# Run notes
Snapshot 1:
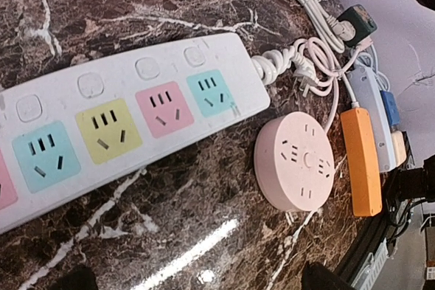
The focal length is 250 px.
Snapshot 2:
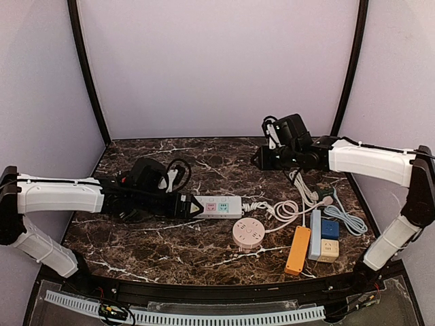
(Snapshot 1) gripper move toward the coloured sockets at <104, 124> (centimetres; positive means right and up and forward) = [-6, 4, 8]
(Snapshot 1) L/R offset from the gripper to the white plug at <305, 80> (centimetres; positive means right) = 12
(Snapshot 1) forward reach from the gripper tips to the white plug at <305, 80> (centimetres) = 22
